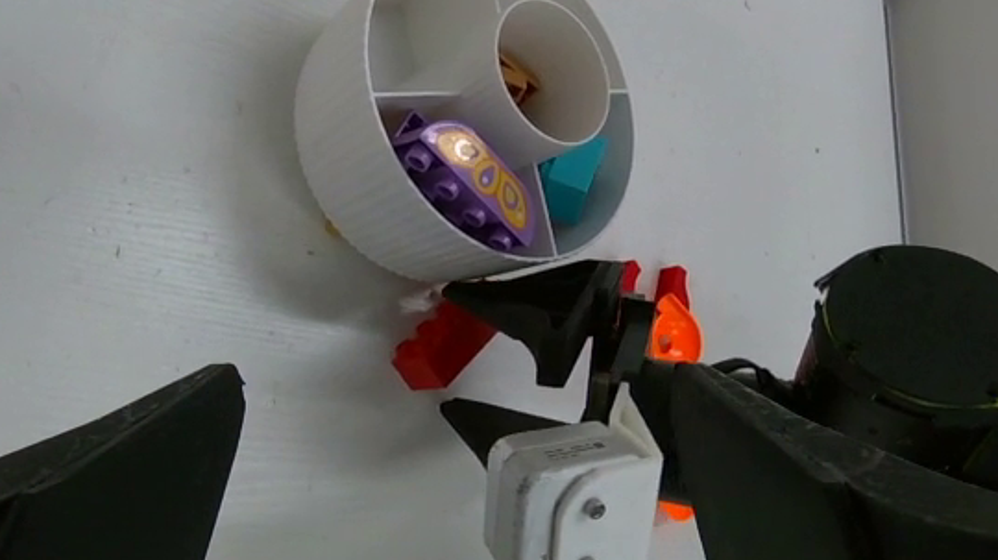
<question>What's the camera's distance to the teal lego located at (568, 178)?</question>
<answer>Approximately 32.9 centimetres.</answer>
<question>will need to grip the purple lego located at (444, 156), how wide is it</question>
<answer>Approximately 3.1 centimetres.</answer>
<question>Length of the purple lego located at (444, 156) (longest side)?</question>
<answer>Approximately 6.8 centimetres.</answer>
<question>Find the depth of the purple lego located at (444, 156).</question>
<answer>Approximately 26.1 centimetres.</answer>
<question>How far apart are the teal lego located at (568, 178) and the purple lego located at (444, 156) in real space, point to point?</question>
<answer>Approximately 8.6 centimetres.</answer>
